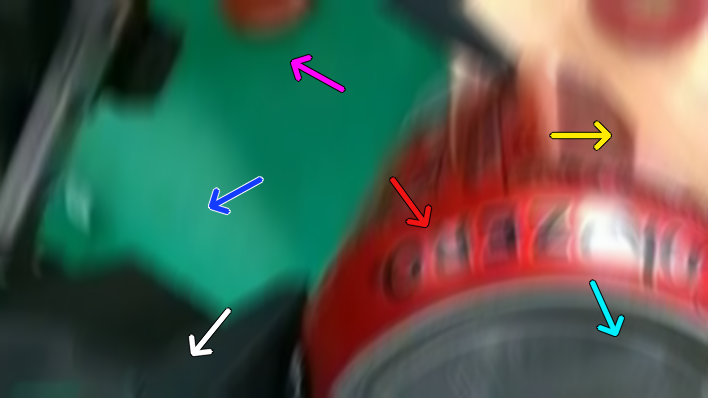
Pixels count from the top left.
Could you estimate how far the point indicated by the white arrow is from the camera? About 3.3 inches
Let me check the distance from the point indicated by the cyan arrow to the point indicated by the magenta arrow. About 16.1 inches
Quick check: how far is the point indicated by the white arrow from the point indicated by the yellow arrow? About 2.4 inches
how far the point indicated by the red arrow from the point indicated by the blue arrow About 14.1 inches
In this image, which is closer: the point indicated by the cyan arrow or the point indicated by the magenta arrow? The point indicated by the cyan arrow
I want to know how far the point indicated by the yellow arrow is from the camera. About 3.9 inches
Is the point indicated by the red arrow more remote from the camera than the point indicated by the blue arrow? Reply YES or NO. NO
